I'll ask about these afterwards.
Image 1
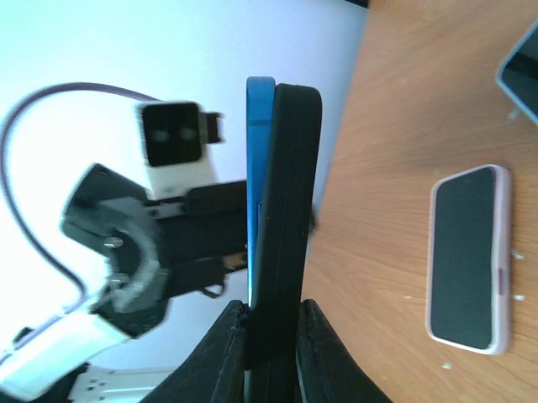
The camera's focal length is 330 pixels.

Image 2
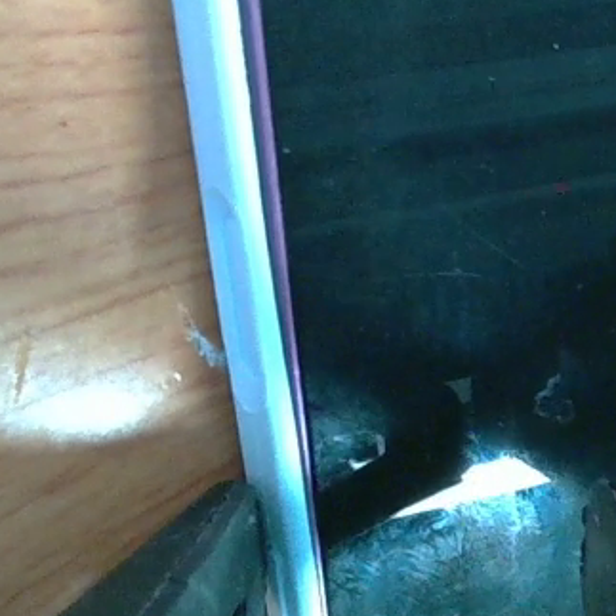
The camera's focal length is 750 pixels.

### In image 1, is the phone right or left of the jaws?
right

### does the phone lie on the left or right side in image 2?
right

